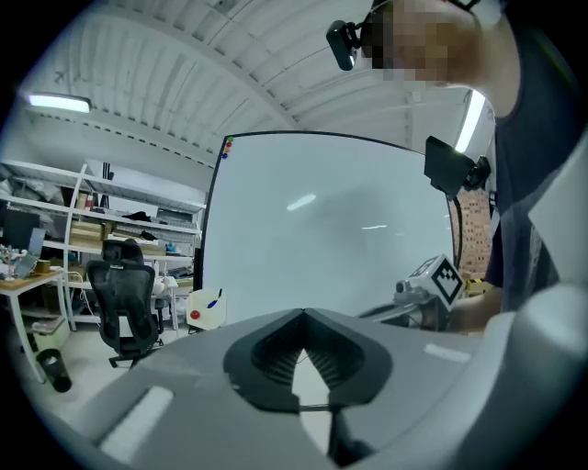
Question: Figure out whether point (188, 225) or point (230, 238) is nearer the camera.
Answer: point (230, 238)

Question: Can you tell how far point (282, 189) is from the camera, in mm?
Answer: around 526 millimeters

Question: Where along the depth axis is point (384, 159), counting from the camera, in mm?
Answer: around 537 millimeters

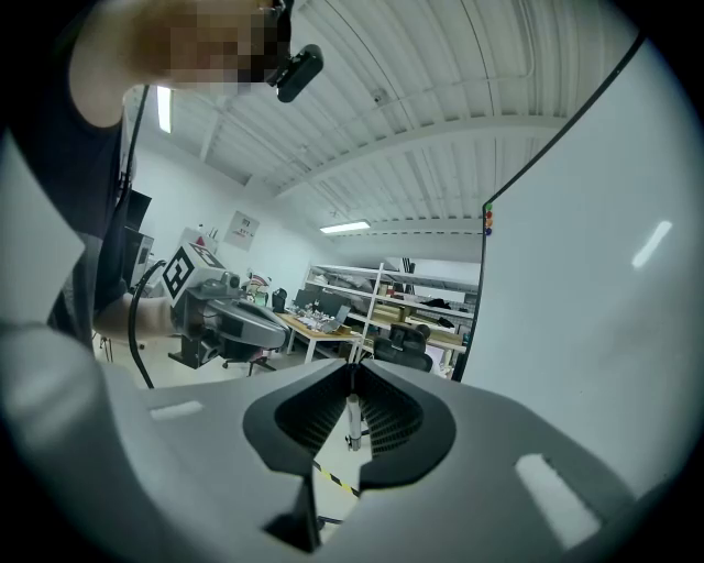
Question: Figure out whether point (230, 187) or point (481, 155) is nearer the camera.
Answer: point (481, 155)

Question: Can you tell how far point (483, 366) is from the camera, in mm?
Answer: around 369 millimeters

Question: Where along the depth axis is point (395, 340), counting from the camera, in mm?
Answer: around 1165 millimeters

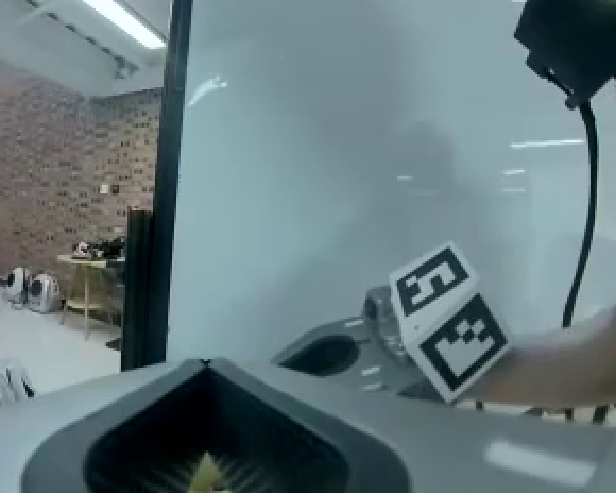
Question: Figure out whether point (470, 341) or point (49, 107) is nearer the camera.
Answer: point (470, 341)

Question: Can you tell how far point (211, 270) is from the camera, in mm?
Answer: around 281 millimeters

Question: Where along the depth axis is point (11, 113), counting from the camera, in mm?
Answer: around 2681 millimeters

